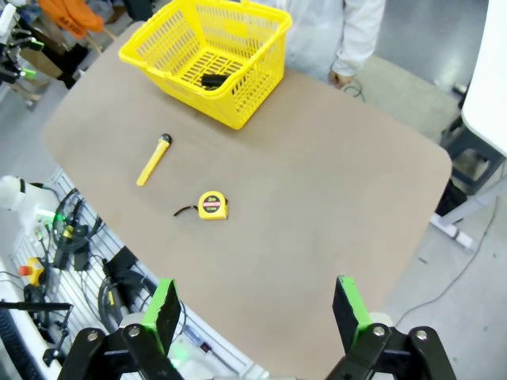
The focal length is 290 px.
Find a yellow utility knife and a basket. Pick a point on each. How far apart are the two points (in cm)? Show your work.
Yellow utility knife: at (152, 161), depth ≈ 67.1 cm
Basket: at (238, 104), depth ≈ 57.1 cm
Offset across the image ≈ 23.9 cm
Depth offset = 67.1 - 57.1 = 10.0 cm
Straight-line distance = √(offset across the image² + depth offset²) = √(23.9² + 10.0²) = 25.9 cm
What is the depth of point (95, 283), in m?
0.776
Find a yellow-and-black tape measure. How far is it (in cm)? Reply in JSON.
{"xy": [211, 204], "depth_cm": 59.1}
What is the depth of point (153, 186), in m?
0.662
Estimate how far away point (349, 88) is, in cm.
168.7
